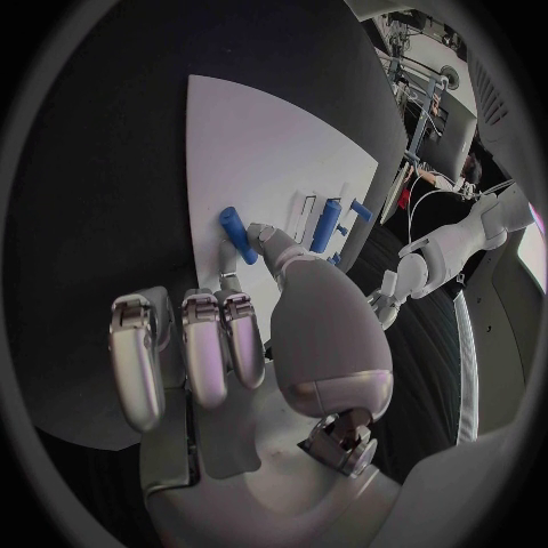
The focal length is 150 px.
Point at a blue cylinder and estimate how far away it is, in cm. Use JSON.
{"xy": [228, 217], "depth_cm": 10.9}
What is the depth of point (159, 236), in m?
0.088
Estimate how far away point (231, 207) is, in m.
0.112
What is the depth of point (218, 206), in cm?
10.6
